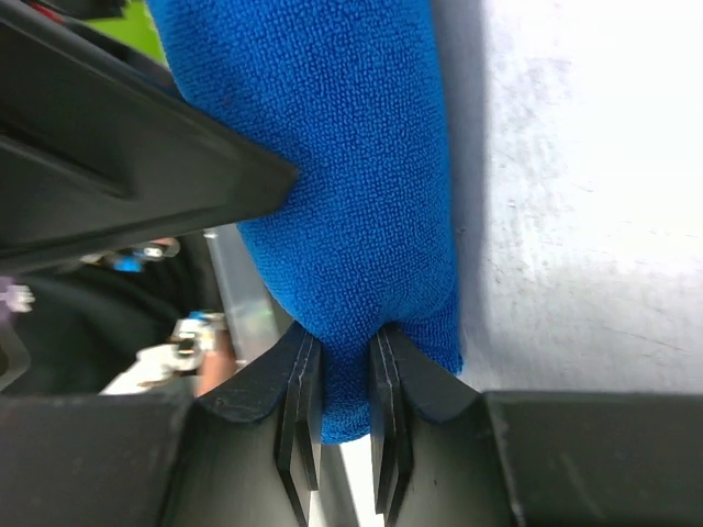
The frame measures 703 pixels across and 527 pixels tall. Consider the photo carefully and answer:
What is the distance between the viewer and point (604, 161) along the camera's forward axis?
0.088 meters

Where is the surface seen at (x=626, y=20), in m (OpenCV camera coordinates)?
(0.051, -0.044, 0.078)

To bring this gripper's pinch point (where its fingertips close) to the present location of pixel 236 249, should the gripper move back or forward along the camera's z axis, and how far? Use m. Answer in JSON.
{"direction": "forward", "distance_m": 0.406}

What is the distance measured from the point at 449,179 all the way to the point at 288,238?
0.049 m

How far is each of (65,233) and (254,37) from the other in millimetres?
59

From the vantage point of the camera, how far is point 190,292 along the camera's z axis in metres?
1.058

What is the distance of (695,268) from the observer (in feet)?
0.253

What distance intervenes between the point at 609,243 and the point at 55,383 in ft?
3.225

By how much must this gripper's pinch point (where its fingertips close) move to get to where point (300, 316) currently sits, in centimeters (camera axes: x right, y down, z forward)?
(-1.0, -0.4, -3.2)

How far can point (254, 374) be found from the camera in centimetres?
8.8

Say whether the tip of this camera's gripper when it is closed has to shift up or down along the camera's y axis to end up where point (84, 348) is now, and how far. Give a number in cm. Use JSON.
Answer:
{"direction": "down", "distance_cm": 16.1}

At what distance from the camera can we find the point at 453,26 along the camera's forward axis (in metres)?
0.118

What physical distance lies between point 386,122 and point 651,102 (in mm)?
52

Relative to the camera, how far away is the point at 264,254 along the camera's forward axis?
0.376ft

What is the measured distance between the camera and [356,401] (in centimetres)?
12.5

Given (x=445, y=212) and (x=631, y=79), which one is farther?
(x=445, y=212)

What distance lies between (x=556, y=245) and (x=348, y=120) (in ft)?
0.190

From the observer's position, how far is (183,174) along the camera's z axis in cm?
9.3

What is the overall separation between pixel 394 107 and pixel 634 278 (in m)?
0.064

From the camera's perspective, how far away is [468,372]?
149 mm

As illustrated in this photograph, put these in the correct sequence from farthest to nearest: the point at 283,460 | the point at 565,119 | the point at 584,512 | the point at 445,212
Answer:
the point at 445,212
the point at 565,119
the point at 283,460
the point at 584,512

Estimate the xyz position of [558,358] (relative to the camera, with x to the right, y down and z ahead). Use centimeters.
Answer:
(5.4, 2.5, 11.1)

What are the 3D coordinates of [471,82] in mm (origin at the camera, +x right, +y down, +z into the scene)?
(33, -49, 117)

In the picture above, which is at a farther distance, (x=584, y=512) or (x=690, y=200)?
(x=690, y=200)

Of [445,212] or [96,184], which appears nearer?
[96,184]

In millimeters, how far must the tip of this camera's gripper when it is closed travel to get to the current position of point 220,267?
667

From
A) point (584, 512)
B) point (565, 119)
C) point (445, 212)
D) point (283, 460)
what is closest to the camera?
point (584, 512)
